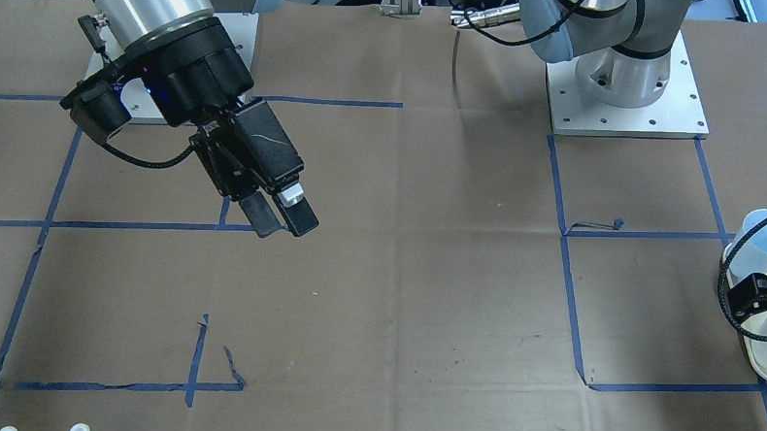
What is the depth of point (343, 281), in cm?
92.8
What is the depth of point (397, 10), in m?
1.170
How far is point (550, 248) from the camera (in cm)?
97.4
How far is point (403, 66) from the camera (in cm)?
114.1
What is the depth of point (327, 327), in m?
0.892
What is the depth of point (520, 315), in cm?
91.2
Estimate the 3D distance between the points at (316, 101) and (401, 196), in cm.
23.7
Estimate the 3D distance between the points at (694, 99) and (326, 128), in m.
0.605
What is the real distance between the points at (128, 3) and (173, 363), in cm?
49.8
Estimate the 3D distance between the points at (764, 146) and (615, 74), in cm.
27.1
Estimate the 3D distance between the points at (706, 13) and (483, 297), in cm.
183.8
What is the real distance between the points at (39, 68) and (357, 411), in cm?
79.4
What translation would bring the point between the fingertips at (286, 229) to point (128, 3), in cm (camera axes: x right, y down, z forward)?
-8.8, -15.1, -9.8
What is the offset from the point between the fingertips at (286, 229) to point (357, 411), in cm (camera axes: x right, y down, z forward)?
2.5, 20.2, 26.0
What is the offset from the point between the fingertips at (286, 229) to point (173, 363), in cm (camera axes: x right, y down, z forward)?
-21.1, 14.6, 28.3
